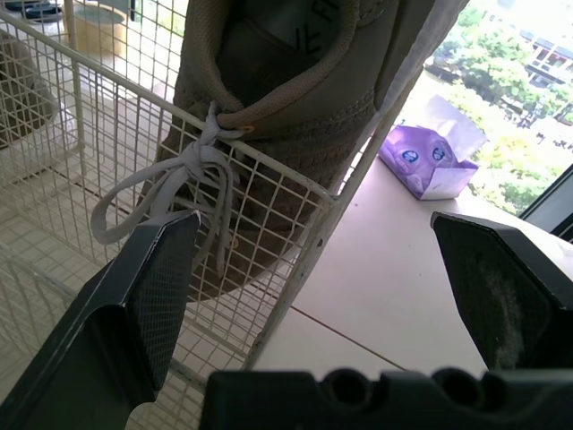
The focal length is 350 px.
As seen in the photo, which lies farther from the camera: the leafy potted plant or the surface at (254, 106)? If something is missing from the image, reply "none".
none
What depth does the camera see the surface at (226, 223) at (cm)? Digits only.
14.8
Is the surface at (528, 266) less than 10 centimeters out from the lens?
yep
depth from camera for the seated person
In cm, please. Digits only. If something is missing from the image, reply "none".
none
